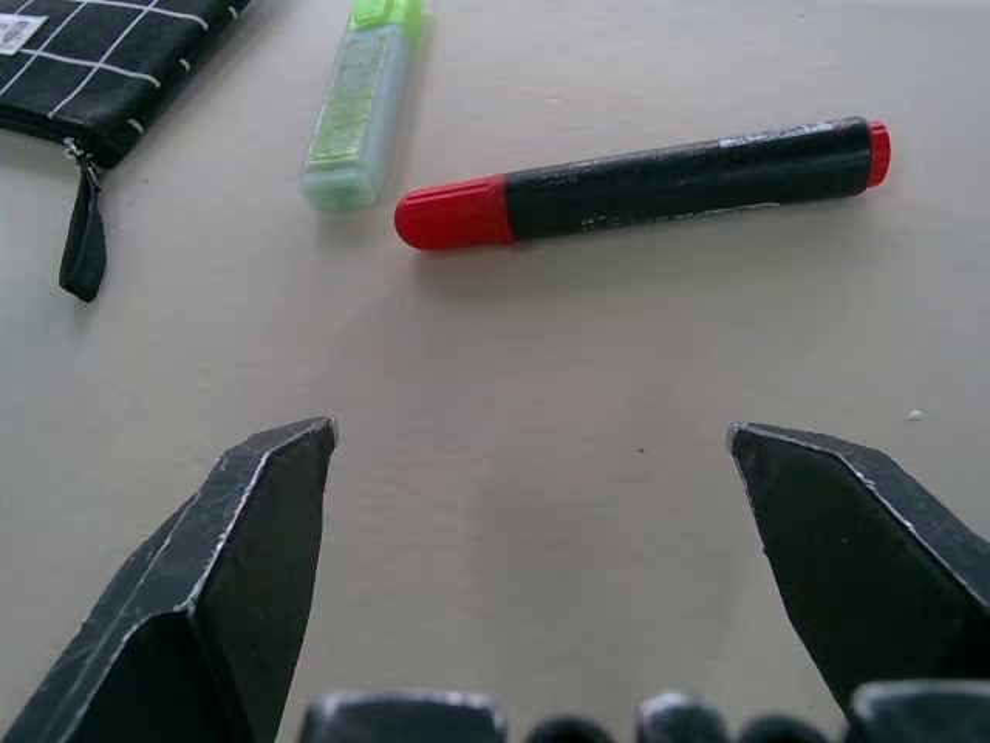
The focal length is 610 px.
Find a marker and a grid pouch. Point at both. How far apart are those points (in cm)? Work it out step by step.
Marker: pixel (826, 158), depth ≈ 14.3 cm
Grid pouch: pixel (90, 68), depth ≈ 23.4 cm
Gap in the image plane ≈ 24.3 cm
Depth gap = 23.4 − 14.3 = 9.1 cm
Distance = √(gap in the image plane² + depth gap²) = √(24.3² + 9.1²) = 25.9 cm
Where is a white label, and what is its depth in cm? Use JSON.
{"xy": [823, 124], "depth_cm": 14.5}
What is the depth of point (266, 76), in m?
0.232
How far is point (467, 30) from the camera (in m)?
0.216
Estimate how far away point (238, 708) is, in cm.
6.0
